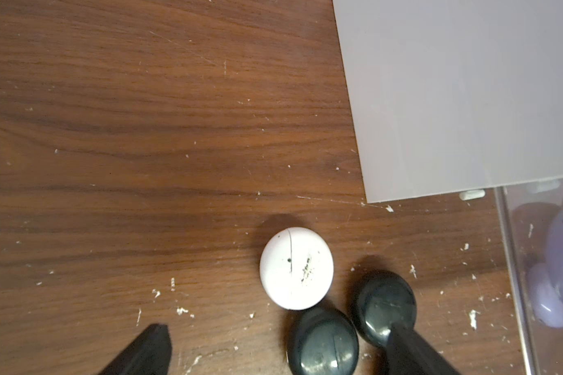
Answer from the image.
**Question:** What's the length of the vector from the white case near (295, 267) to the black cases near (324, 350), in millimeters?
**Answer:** The white case near (295, 267) and the black cases near (324, 350) are 49 millimeters apart.

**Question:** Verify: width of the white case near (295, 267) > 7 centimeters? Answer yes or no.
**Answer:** No

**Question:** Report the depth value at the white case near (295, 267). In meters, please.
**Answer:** The white case near (295, 267) is at a depth of 0.173 meters.

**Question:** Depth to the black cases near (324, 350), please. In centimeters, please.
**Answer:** The black cases near (324, 350) is at a depth of 16.9 centimeters.

